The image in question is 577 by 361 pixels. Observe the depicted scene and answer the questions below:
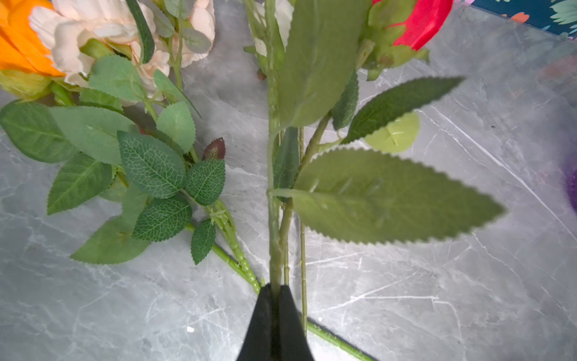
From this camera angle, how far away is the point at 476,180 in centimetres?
24.9

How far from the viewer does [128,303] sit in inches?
5.90

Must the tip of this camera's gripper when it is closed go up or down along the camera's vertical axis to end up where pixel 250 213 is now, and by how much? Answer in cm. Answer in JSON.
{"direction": "up", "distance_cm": 2.4}

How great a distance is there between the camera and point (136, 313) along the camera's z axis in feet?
0.49

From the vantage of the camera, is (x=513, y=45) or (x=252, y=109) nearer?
(x=252, y=109)

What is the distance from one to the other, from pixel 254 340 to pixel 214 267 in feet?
0.37

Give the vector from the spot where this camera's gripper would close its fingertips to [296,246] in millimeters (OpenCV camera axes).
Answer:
(16, 5, 89)

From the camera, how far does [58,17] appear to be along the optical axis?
11.6 centimetres

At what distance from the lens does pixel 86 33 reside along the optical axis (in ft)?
0.39

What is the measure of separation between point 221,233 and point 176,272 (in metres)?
0.04

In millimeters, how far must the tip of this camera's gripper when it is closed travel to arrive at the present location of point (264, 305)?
18

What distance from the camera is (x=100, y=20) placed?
12.0 cm

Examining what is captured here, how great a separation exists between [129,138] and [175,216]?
0.06 m

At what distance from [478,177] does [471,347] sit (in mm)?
177

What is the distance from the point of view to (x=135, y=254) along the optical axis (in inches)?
6.07

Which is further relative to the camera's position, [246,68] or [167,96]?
[246,68]

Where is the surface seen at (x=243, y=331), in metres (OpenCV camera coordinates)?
(-0.028, 0.113, 0.162)

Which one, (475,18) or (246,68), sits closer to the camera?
(246,68)

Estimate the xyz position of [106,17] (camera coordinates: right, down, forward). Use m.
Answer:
(-0.103, -0.092, 0.121)

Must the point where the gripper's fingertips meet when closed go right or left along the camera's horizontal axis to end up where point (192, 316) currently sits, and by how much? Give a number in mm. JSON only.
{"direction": "left", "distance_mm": 67}

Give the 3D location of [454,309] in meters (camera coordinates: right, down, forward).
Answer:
(0.183, 0.124, 0.208)

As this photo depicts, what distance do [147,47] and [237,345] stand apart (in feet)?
0.67

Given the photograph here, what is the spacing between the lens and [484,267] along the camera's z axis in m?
0.23

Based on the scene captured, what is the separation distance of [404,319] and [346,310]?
0.205 ft

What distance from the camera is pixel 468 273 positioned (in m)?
0.22

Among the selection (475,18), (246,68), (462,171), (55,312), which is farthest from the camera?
(475,18)

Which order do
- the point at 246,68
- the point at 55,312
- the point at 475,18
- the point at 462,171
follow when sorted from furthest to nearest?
the point at 475,18
the point at 462,171
the point at 246,68
the point at 55,312
